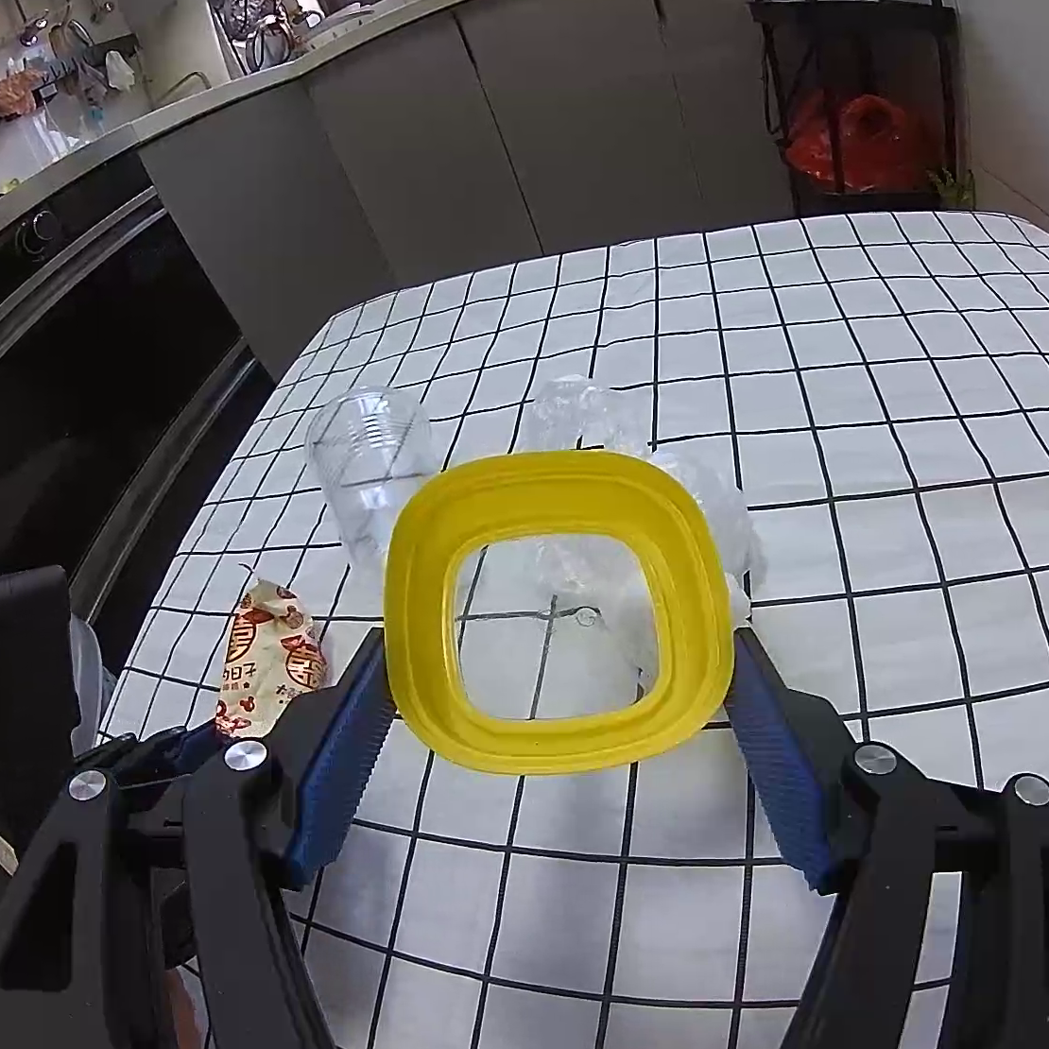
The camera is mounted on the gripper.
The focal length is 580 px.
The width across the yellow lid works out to 70 mm.
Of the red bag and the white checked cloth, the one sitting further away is the red bag.
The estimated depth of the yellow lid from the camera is 124 mm.
